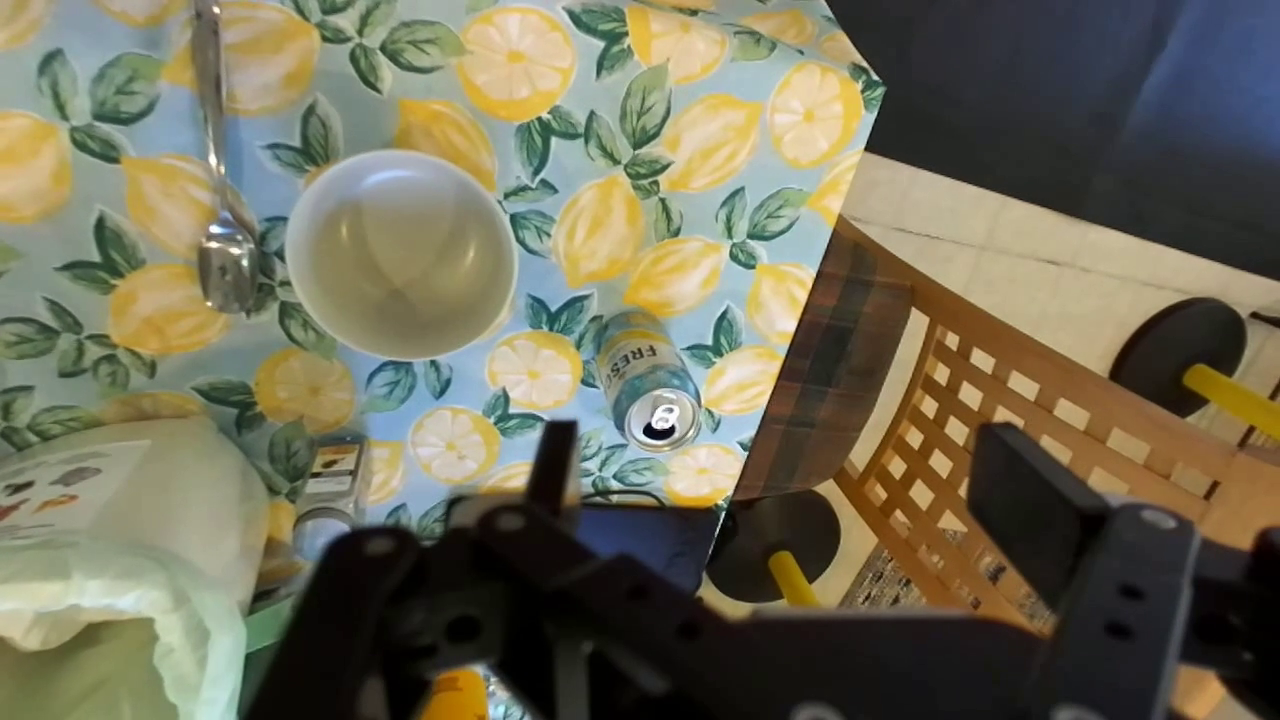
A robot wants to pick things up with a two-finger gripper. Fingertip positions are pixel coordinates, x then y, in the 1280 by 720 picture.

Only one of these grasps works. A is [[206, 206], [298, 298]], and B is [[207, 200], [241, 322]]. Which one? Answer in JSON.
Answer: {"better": "B", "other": "slips"}

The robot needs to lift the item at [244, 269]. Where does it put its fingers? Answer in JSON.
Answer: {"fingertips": [[195, 271], [272, 270]]}

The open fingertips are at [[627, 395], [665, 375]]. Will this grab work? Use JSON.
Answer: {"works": false, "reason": "too_narrow"}

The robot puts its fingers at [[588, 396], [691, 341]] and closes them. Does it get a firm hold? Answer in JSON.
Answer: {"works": false, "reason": "slips"}

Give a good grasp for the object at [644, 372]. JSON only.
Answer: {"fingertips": [[599, 419], [704, 374]]}

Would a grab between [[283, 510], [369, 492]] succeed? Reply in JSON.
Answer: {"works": true}

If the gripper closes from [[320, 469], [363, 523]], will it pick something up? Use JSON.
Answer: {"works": true}

